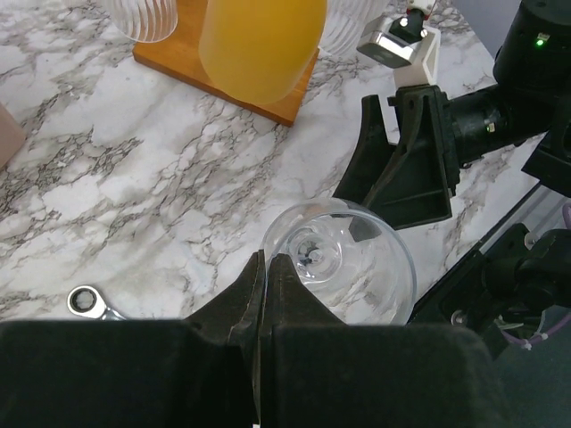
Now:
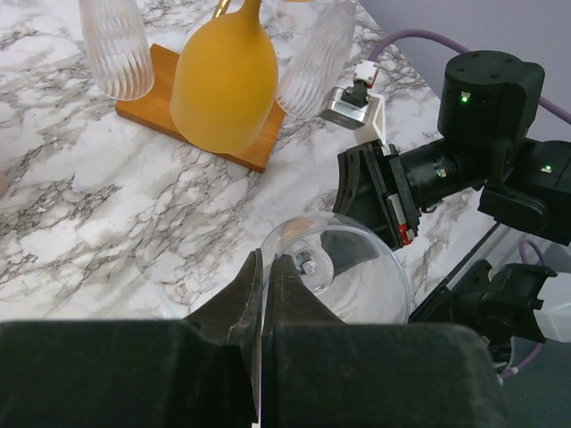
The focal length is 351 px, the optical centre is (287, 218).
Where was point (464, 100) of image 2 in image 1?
[539, 43]
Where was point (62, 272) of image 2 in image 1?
[87, 229]
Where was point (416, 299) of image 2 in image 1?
[447, 262]
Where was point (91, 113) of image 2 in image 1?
[107, 59]
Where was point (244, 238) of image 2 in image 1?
[272, 196]
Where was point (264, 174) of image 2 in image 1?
[292, 128]
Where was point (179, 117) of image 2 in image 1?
[211, 61]
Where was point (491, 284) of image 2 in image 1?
[531, 251]
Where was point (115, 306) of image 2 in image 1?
[141, 265]
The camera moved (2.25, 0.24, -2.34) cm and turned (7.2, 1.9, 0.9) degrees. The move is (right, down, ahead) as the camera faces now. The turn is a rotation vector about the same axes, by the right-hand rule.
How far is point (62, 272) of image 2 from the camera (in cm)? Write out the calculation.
Match in image 1: (87, 229)
Lens distortion: small
With the camera's turn undone = (87, 229) rotated by (-7.2, -1.9, -0.9) degrees = (69, 278)
Parallax in x = 69 - 62 = 7 px, too small to triangulate
Depth: about 39.8 cm
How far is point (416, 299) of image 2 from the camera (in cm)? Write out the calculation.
Match in image 1: (447, 262)
Lens distortion: small
With the camera's turn undone = (447, 262) rotated by (-7.2, -1.9, -0.9) degrees = (438, 304)
Parallax in x = 438 - 416 = 22 px
Pixels from centre = 438 - 287 = 151 px
Depth = (focal length * move right - pixels from centre * move ahead) / parallax = (351 * 2.25 - 151 * (-2.34)) / 22 = (789.75 - (-353.34)) / 22 = 1143.09 / 22 = 52.0 cm
